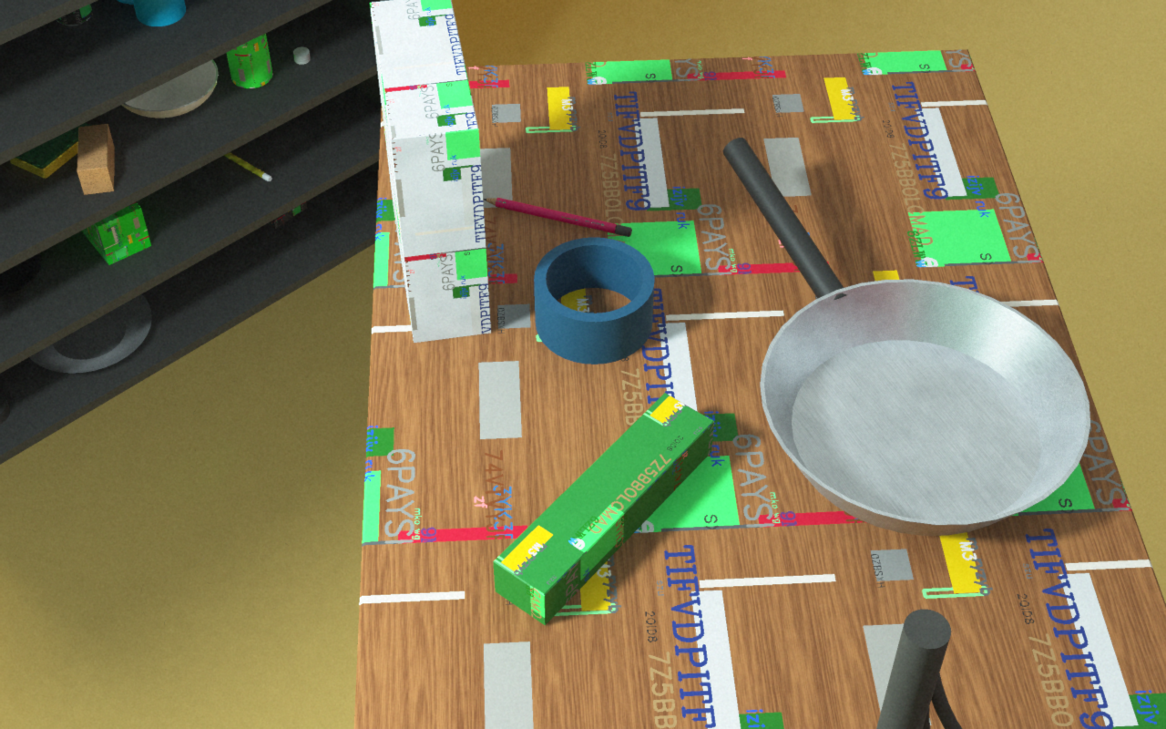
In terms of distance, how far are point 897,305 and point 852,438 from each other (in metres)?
0.13

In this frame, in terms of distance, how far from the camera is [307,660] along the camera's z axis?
215.8cm

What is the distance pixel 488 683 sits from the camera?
1.08m

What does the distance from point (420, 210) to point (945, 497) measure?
0.44 metres

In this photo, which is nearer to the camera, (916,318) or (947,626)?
(947,626)

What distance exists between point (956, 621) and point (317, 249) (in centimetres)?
174.3

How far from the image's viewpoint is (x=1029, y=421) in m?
1.23

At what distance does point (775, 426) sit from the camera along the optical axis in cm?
117.7

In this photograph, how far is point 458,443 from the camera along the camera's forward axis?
4.000 feet

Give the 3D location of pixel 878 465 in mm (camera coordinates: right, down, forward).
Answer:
(219, 74, 1200)

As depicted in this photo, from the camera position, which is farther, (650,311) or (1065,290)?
(1065,290)

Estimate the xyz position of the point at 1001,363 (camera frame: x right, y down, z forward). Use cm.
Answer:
(32.5, -0.1, 126.0)

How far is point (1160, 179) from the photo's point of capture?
2.81 metres

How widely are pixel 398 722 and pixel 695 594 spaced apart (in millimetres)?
222

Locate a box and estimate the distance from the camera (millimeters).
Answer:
[602, 508], 1131 millimeters

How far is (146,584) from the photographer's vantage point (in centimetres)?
224.0

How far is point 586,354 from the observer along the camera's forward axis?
126.6 cm

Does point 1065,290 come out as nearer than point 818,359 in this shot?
No

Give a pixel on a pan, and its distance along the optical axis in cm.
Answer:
(914, 392), 124.8 cm
